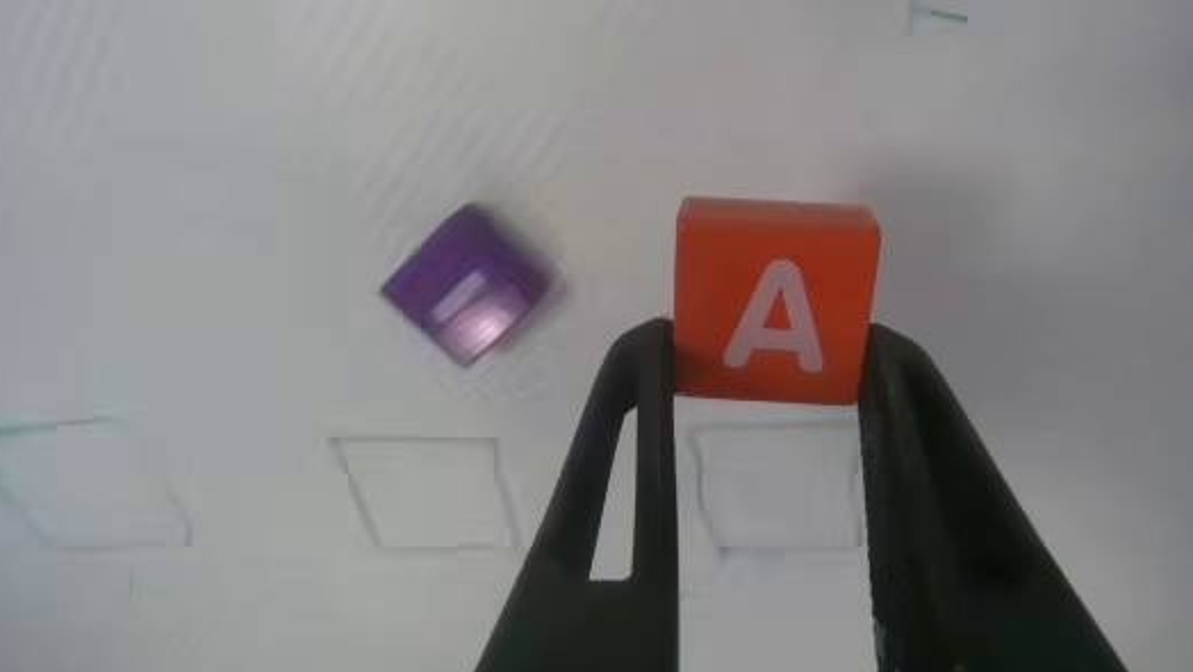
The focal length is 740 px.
the block est. width (centimeters): 3.0
the block distance to camera (centimeters): 11.4
